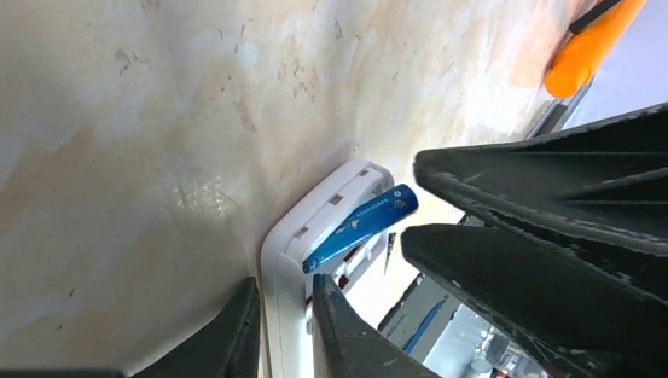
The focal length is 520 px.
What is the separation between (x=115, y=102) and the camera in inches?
3.41

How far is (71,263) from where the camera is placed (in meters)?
0.090

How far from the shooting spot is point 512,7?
280 mm

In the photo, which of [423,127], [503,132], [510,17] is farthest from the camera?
[503,132]

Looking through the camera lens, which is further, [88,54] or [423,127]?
[423,127]

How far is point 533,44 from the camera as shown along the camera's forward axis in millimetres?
354

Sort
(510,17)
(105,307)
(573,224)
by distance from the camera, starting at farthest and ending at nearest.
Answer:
(510,17)
(573,224)
(105,307)

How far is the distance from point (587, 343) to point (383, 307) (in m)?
0.157

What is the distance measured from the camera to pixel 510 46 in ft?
0.998

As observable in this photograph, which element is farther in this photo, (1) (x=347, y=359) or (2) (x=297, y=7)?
(2) (x=297, y=7)

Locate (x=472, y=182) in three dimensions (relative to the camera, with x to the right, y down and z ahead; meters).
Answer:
(0.035, -0.001, 0.137)

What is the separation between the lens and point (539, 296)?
5.66 inches

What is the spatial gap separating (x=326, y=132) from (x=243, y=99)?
0.043m

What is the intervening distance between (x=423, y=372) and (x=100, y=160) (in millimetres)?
65

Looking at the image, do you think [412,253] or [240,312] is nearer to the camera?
[240,312]

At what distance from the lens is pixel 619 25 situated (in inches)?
17.77

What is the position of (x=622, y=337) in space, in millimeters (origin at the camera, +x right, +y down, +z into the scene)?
(71, 37, 133)

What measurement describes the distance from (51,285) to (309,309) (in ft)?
0.266

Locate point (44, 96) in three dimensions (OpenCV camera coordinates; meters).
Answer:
(-0.043, -0.014, 0.075)

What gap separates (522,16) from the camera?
30.2 centimetres

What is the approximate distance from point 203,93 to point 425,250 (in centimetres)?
8.3

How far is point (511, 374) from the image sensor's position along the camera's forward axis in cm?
85.2
